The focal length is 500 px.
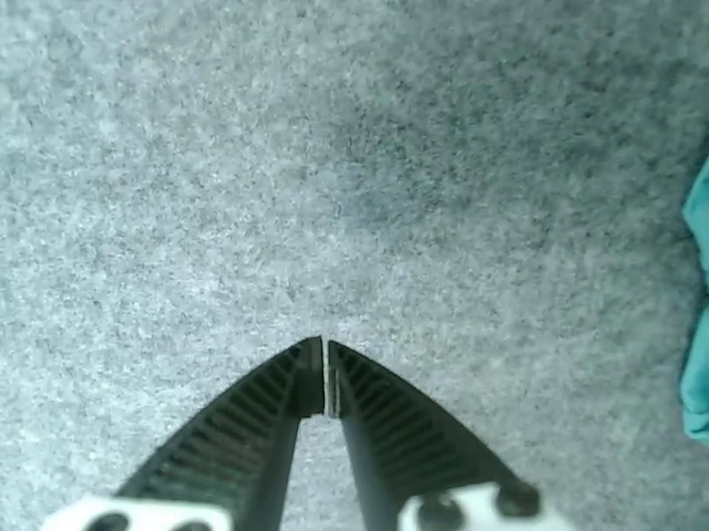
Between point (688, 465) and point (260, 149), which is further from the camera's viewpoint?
point (688, 465)

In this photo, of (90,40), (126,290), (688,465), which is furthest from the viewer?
(688,465)

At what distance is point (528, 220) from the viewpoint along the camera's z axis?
15.8 centimetres

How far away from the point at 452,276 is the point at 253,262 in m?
0.066

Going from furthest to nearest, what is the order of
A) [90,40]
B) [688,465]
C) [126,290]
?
[688,465] → [126,290] → [90,40]

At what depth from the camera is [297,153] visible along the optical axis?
15.2 centimetres

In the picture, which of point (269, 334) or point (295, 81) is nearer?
point (295, 81)

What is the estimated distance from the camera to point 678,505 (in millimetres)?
197

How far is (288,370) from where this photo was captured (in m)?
0.119

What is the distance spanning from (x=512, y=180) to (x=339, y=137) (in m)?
0.055

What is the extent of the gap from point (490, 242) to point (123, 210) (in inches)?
4.63

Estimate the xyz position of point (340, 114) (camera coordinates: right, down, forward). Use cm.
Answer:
(-0.4, -4.5, 14.8)

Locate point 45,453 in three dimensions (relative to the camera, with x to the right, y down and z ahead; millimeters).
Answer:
(-119, 72, 194)

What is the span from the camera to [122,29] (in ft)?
0.462

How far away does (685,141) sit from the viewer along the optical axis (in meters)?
0.148

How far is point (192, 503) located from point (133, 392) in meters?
0.121

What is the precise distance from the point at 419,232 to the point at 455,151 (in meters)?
0.028

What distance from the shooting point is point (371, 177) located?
0.154 meters

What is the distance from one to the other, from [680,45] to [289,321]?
0.143 metres

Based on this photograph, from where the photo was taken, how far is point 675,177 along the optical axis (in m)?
0.153

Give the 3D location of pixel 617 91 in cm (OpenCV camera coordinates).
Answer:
(7.6, -5.0, 14.4)

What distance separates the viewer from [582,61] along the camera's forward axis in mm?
141

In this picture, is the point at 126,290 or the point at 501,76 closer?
the point at 501,76
